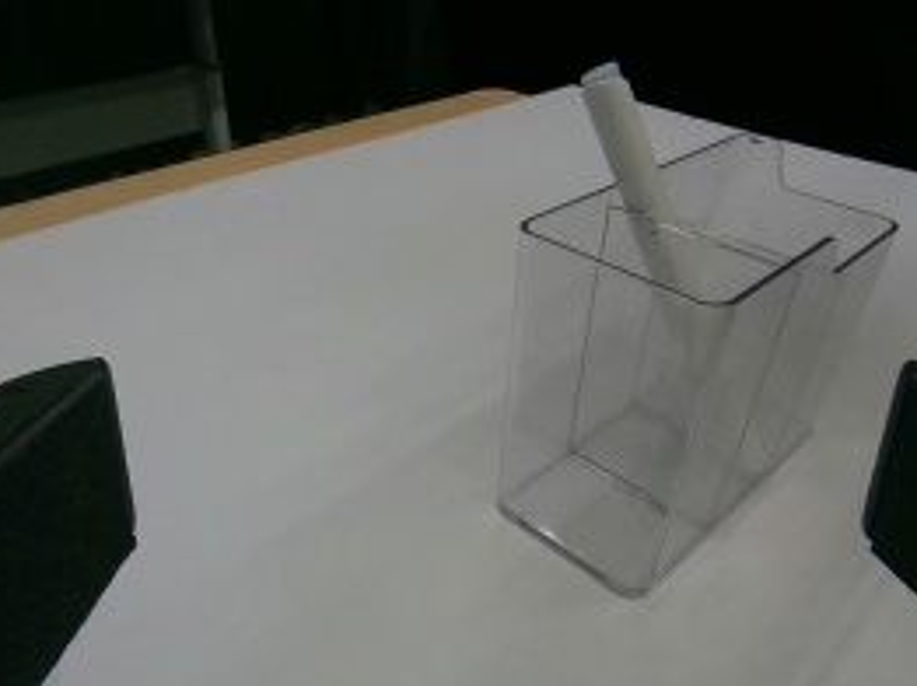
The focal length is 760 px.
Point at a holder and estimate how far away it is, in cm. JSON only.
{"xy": [680, 400], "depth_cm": 19.2}
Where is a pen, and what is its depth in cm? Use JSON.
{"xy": [635, 166], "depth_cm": 21.9}
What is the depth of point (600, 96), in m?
0.21
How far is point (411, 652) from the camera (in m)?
0.22
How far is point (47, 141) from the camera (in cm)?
160.8
